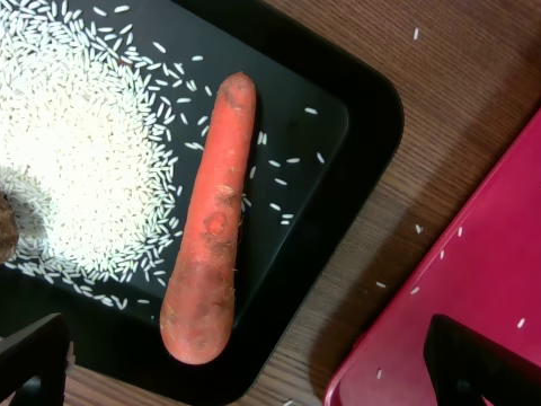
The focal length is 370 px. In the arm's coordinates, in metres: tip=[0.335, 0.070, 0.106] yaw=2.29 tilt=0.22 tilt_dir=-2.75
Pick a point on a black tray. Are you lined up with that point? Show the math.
Black tray: at (342, 102)
Spot straight below the gripper: (235, 226)
Error right in the picture: about 0.057 m
Error up in the picture: about 0.062 m
Picture right, in the arm's axes = (cos(yaw), sin(yaw)) = (cos(2.29), sin(2.29)) = (-0.659, 0.752)
Picture up, in the arm's axes = (-sin(yaw), cos(yaw)) = (-0.752, -0.659)
Move = error right * picture right + error up * picture up = 0.057 * (-0.659, 0.752) + 0.062 * (-0.752, -0.659) = (-0.084, 0.002) m
Goal = tip + move = (0.335, 0.070) + (-0.084, 0.002) = (0.251, 0.072) m
Length of the move = sqrt((-0.084)^2 + 0.002^2) = 0.084 m
Lined up (within 0.02 m)? 0.084 >= 0.02, so no
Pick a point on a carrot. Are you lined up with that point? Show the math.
Carrot: at (216, 214)
Spot straight below the gripper: (235, 226)
Error right in the picture: about -0.010 m
Error up in the picture: about 0.007 m
Picture right, in the arm's axes = (cos(yaw), sin(yaw)) = (cos(2.29), sin(2.29)) = (-0.659, 0.752)
Picture up, in the arm's axes = (-sin(yaw), cos(yaw)) = (-0.752, -0.659)
Move = error right * picture right + error up * picture up = -0.010 * (-0.659, 0.752) + 0.007 * (-0.752, -0.659) = (0.001, -0.012) m
Goal = tip + move = (0.335, 0.070) + (0.001, -0.012) = (0.336, 0.058) m
Length of the move = sqrt(0.001^2 + (-0.012)^2) = 0.012 m
Lined up (within 0.02 m)? 0.012 < 0.02, so yes
